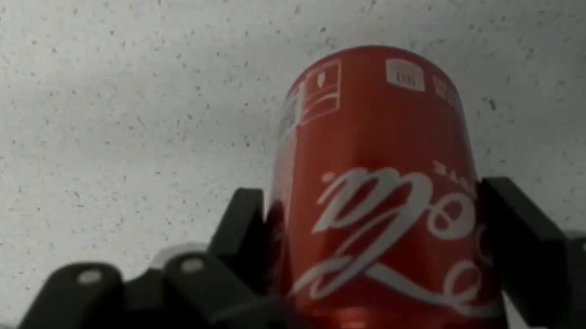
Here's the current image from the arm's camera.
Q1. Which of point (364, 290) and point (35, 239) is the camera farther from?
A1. point (35, 239)

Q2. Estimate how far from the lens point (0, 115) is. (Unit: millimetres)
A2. about 354 millimeters

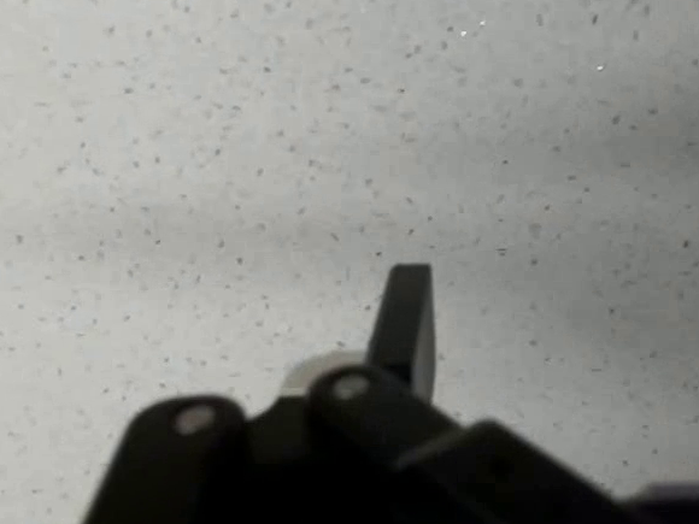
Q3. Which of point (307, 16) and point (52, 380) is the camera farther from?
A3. point (52, 380)

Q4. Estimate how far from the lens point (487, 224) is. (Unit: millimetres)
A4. about 310 millimeters

